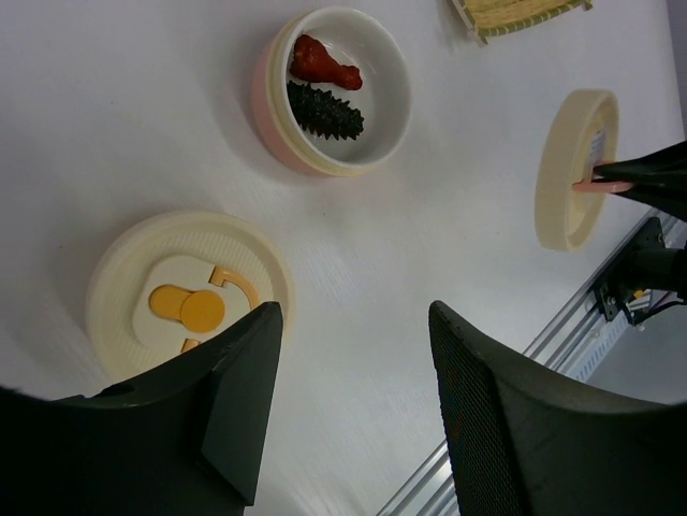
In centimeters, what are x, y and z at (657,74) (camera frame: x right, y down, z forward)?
(47.8, -28.5, 64.2)

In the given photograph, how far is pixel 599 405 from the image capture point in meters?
0.061

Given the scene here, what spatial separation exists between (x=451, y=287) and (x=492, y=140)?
165 mm

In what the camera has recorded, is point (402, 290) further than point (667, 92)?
No

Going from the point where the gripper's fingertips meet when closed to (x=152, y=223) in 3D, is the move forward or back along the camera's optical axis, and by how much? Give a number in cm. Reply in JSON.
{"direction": "forward", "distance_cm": 7.4}

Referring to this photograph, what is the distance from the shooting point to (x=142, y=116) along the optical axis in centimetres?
26.9

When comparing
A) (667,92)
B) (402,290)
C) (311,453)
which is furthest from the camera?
(667,92)

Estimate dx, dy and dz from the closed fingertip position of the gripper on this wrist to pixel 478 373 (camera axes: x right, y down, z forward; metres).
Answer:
(0.026, 0.005, -0.061)

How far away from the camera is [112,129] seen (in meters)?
0.260

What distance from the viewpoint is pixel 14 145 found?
0.772ft

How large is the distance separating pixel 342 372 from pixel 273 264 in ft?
0.500

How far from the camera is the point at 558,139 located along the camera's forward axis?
0.261m

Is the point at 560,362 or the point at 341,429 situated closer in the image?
the point at 341,429

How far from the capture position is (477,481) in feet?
0.294

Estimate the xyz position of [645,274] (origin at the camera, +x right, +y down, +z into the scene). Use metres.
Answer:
(0.424, 0.023, 0.592)

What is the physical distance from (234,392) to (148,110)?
240mm

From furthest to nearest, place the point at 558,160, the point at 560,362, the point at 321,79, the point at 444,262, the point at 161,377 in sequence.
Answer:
the point at 560,362 → the point at 444,262 → the point at 321,79 → the point at 558,160 → the point at 161,377

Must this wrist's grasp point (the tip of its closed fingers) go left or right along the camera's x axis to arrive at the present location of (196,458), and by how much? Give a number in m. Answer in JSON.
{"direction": "left", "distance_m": 0.028}

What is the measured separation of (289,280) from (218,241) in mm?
50

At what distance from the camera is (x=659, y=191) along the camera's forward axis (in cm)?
25.5

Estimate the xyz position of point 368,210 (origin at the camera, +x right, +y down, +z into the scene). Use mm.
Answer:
(17, -43, 371)

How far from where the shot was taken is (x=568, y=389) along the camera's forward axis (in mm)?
74

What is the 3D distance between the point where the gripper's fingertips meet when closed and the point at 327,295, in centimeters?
20.8

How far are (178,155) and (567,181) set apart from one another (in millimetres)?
253

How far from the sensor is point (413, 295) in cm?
40.8

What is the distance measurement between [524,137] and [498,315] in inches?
8.16

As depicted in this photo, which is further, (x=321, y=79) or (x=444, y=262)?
(x=444, y=262)
